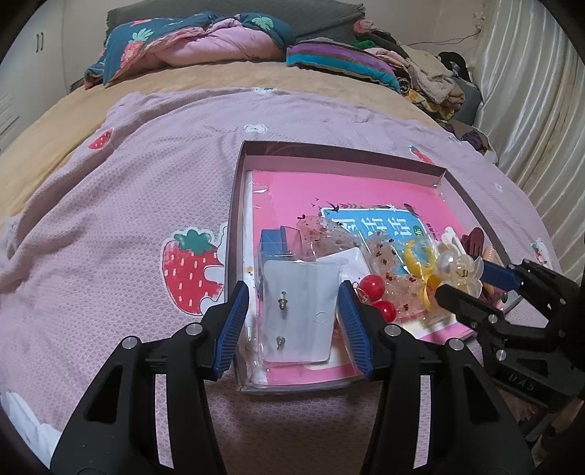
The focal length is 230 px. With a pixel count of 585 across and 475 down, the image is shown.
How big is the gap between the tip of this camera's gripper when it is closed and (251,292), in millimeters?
40

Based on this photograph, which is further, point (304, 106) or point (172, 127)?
point (304, 106)

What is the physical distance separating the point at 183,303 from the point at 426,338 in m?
0.190

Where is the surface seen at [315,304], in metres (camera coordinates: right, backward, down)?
(0.012, -0.117, 0.039)

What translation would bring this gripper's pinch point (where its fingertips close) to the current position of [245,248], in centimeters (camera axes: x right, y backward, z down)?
(-3.8, -5.1, -2.2)

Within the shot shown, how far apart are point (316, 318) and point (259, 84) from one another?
2.080ft

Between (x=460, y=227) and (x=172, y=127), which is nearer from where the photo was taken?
(x=460, y=227)

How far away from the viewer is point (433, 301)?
154 millimetres

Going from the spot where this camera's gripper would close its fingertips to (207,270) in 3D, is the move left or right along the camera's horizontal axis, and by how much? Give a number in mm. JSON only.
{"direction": "left", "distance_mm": 64}

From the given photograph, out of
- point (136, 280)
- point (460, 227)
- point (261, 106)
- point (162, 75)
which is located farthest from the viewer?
point (162, 75)

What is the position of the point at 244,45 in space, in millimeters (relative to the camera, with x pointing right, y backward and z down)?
(-231, -782, -900)

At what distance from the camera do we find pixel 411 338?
0.070 meters

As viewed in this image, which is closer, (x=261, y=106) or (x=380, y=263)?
(x=380, y=263)

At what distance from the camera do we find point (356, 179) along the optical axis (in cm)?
27.1

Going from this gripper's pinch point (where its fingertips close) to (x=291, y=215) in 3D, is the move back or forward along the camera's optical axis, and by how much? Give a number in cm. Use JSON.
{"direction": "forward", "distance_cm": 8.4}

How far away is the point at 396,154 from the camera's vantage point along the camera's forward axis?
33.8 cm

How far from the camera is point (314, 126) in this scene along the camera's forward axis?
0.345 m

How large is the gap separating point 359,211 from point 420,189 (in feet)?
0.462

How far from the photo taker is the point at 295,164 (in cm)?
25.5

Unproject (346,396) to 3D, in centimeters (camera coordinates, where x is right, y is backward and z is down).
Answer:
(3.5, -11.5, 10.7)

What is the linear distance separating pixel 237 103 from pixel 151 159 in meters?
0.225

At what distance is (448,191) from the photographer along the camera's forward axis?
0.283 metres

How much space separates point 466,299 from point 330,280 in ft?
0.310

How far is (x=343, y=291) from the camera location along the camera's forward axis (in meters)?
0.109

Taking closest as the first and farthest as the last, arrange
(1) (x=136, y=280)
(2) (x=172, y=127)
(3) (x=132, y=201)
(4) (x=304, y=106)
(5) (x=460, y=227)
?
1. (1) (x=136, y=280)
2. (3) (x=132, y=201)
3. (5) (x=460, y=227)
4. (2) (x=172, y=127)
5. (4) (x=304, y=106)

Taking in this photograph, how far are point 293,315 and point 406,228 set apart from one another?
0.559 ft

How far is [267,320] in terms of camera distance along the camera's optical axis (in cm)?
11.7
